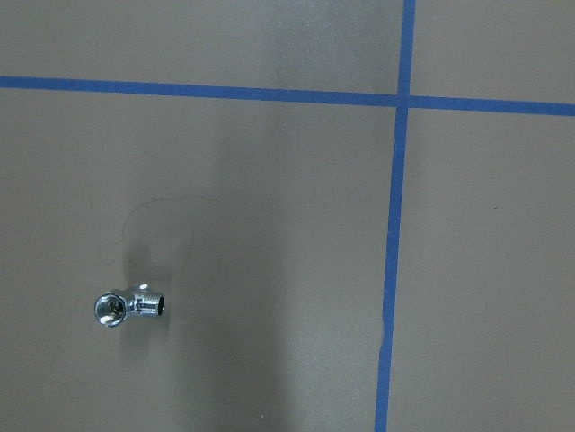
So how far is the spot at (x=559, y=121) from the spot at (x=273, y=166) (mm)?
241
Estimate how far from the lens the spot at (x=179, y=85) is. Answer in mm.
356
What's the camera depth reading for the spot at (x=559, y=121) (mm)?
344
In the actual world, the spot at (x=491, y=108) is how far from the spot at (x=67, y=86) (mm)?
363
